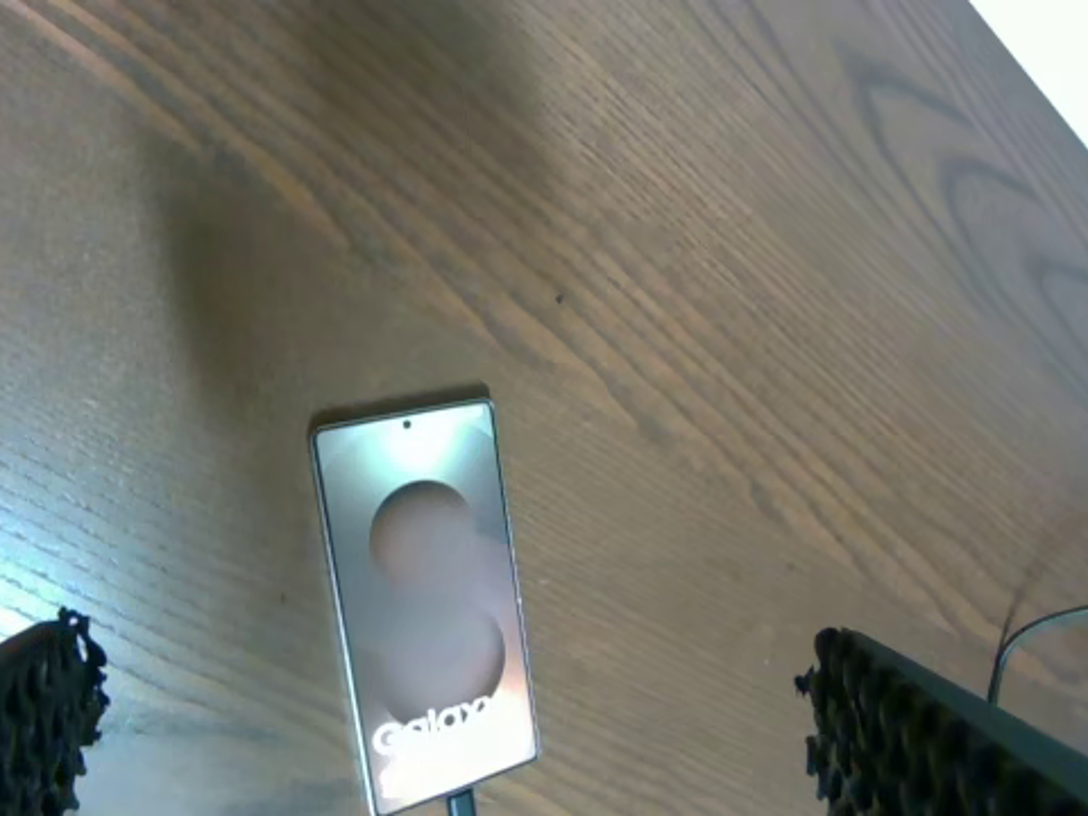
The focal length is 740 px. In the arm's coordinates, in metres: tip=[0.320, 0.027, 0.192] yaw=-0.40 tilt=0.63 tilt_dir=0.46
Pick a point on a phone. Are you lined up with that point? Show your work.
Phone: at (409, 468)
Where the gripper would land if it went straight down: (231, 500)
Offset right in the image ~ 0.067 m
Offset up in the image ~ 0.012 m
Image right, in the arm's axes = (cos(yaw), sin(yaw)) = (cos(-0.40), sin(-0.40)) = (0.921, -0.389)
Image up, in the arm's axes = (-sin(yaw), cos(yaw)) = (0.389, 0.921)
Move = offset right * image right + offset up * image up = 0.067 * (0.921, -0.389) + 0.012 * (0.389, 0.921) = (0.066, -0.015) m
Target = tip + move = (0.320, 0.027) + (0.066, -0.015) = (0.386, 0.012) m
Distance to move = sqrt(0.066**2 + (-0.015)**2) = 0.068 m
Lined up (within 0.02 m)? 0.068 >= 0.02, so no
